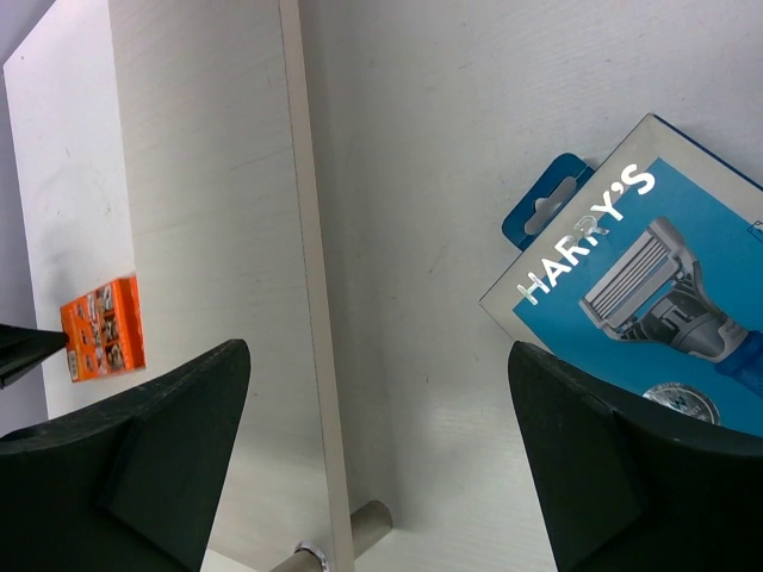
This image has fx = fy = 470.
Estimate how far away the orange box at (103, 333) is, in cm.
52.4
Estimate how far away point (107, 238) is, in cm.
55.2
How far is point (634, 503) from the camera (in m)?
0.074
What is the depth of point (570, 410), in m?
0.099
